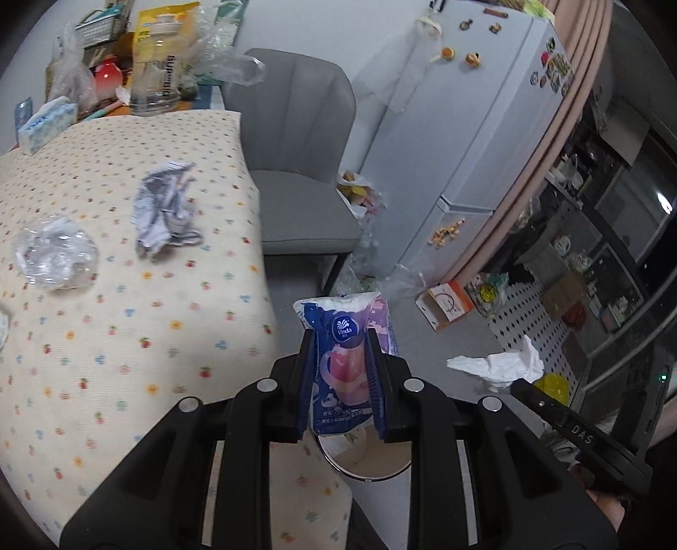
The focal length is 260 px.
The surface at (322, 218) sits 797 millimeters from the camera.
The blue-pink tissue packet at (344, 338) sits 126 millimeters from the camera.
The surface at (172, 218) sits 158 millimeters from the camera.
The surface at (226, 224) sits 224 millimeters from the camera.
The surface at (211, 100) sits 504 millimeters from the camera.
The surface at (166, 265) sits 172 millimeters from the camera.
